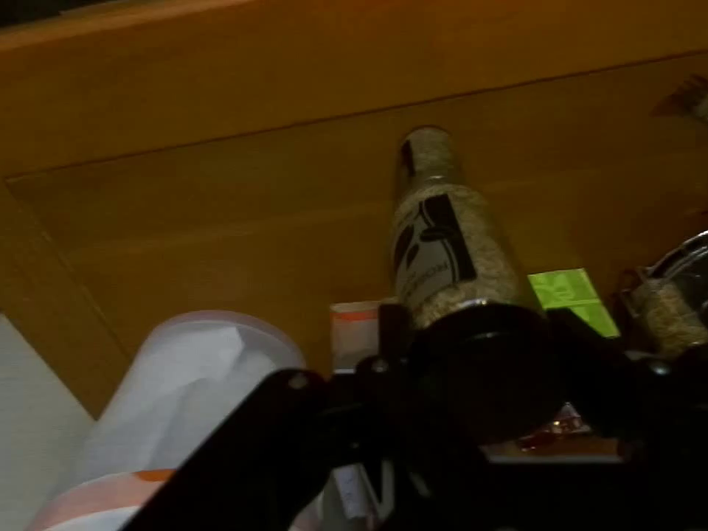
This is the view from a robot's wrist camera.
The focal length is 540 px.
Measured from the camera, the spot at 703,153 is 38.1 cm away.
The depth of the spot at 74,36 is 34.1 cm.
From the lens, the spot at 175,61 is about 34.8 cm away.
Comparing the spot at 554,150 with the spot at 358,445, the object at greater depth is the spot at 554,150.
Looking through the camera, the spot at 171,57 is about 34.7 cm away.
